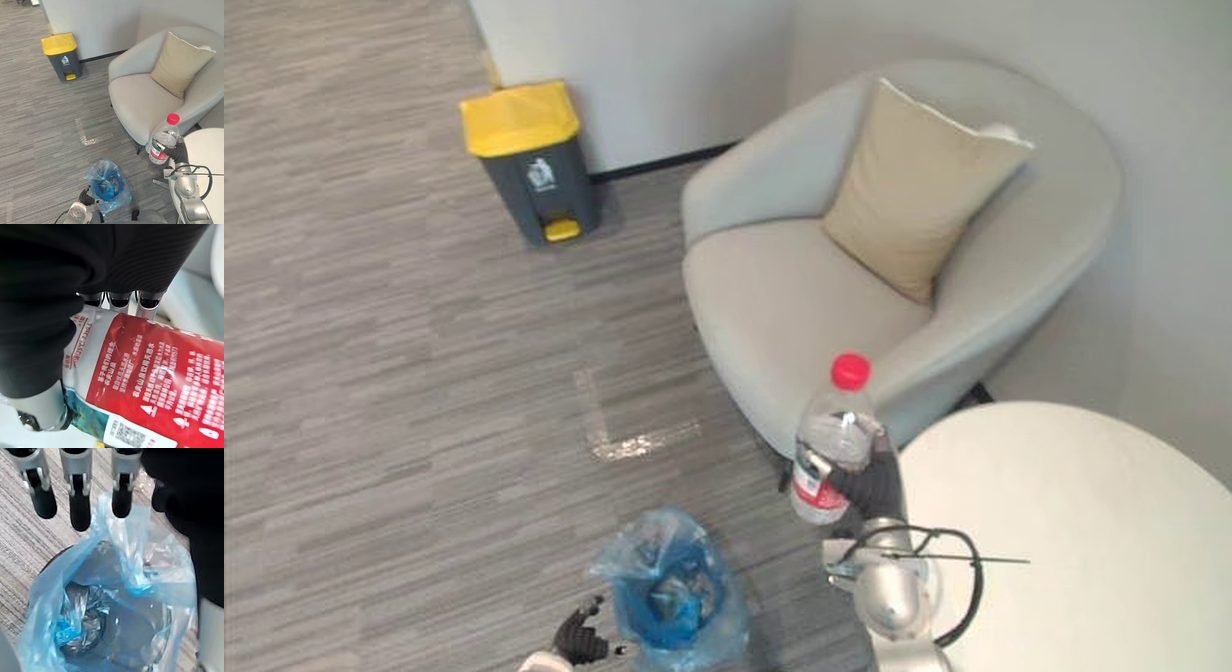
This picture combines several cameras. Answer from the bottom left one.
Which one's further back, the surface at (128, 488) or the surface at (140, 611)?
surface at (140, 611)
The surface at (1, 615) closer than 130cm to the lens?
yes
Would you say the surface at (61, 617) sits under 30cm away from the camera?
no
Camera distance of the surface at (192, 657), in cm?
65.9
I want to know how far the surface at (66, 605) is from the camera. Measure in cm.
55.0
